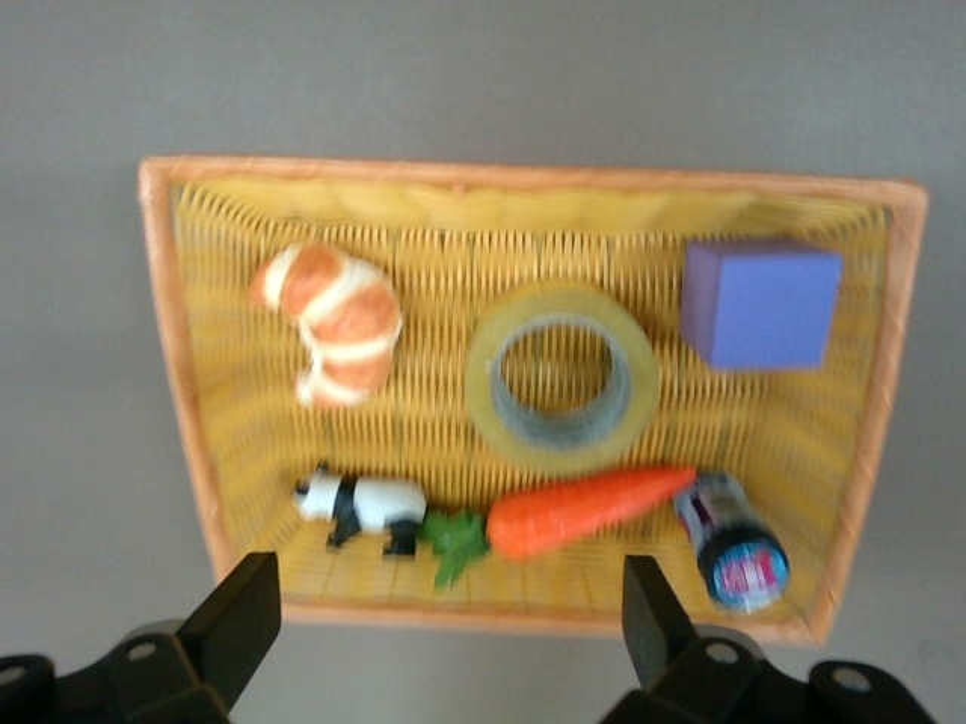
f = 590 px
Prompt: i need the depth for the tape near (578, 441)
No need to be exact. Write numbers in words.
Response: fourteen inches

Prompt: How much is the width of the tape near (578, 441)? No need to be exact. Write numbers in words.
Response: four inches

